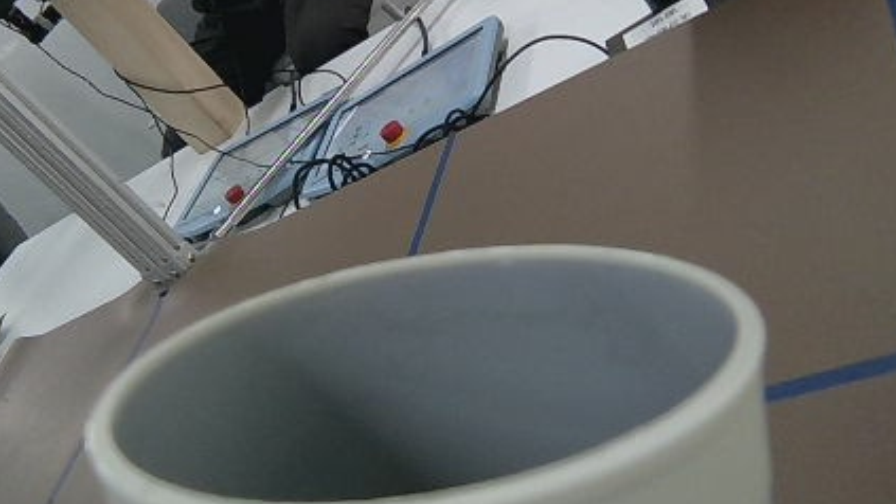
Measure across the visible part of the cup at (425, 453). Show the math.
Actual size ≈ 7.9 cm
Opposite edges: (90, 453), (767, 453)
Size in the image = 767 - 90 = 677 px
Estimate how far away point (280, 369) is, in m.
0.156
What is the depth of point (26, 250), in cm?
223.3
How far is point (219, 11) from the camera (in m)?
2.116
